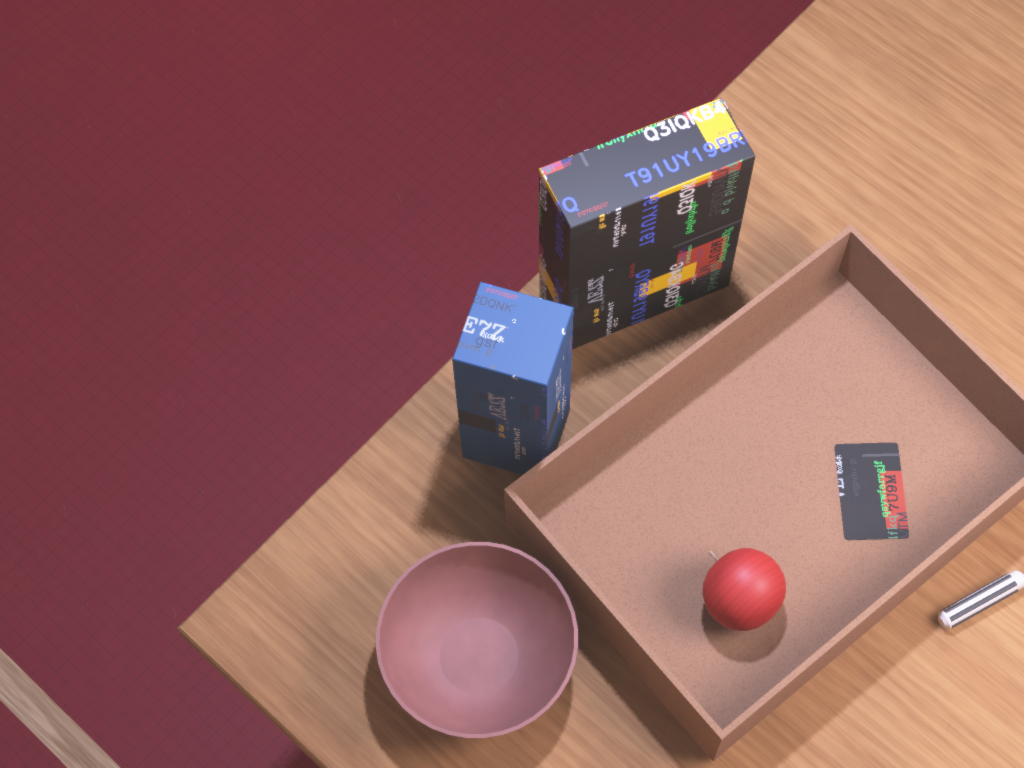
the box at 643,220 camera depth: 141 cm
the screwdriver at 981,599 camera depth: 146 cm
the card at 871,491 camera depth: 151 cm
